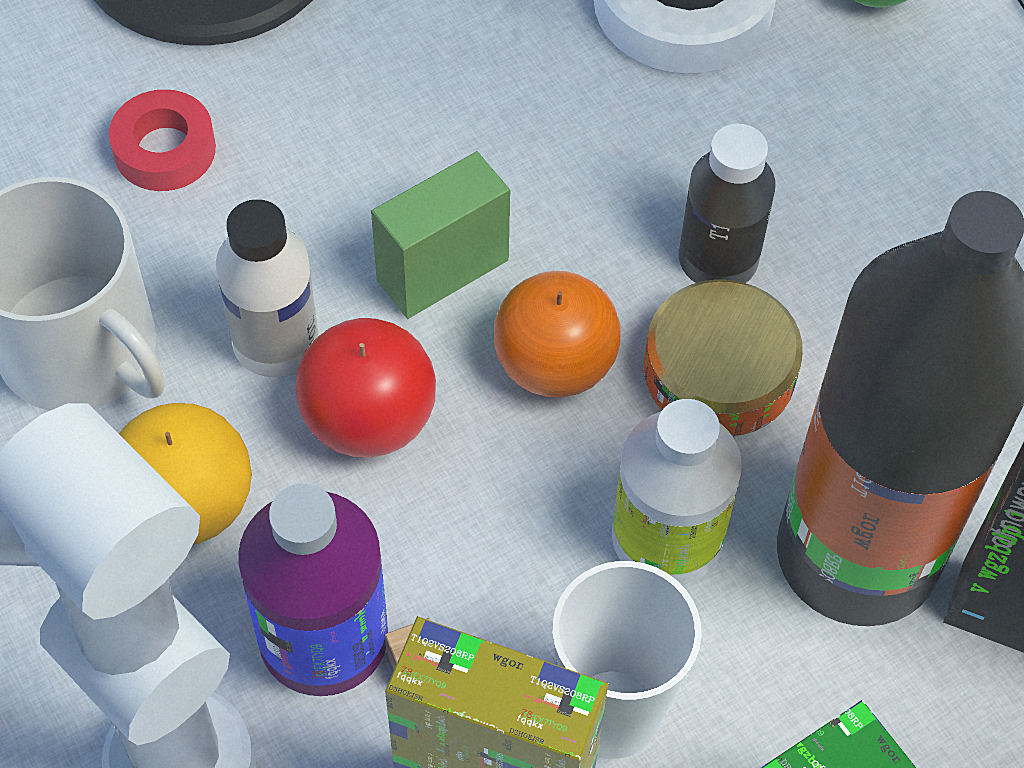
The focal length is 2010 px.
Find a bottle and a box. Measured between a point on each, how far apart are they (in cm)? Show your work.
Bottle: pixel (727, 207), depth ≈ 108.6 cm
Box: pixel (441, 234), depth ≈ 109.0 cm
Difference across the image ≈ 15.5 cm
Depth difference = 109.0 - 108.6 = 0.4 cm
Straight-line distance = √(difference across the image² + depth difference²) = √(15.5² + 0.4²) = 15.5 cm
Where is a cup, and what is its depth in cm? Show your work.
Position in the image: (628, 646)
Opposite edges: (597, 566), (663, 719)
Size in the image = √((663 - 597)² + (719 - 566)²) = 167 px
True size ≈ 8.2 cm
Distance from the camera = focal length · true size / size in the image = 2010 · 8.2 / 167 = 98.7 cm
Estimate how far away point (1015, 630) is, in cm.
102.9
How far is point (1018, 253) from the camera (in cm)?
116.9
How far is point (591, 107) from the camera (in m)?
1.22
